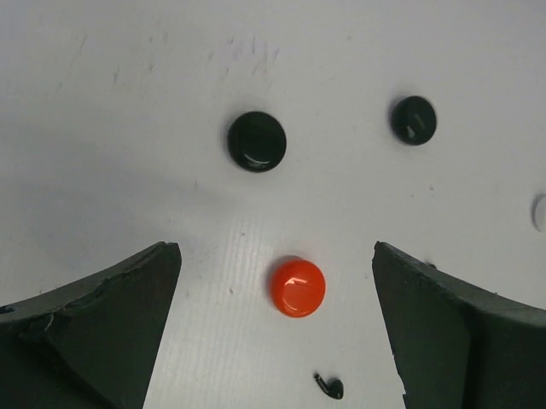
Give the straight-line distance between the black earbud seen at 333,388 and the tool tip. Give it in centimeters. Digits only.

22.2

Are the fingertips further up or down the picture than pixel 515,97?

down

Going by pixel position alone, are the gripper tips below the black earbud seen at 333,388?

no

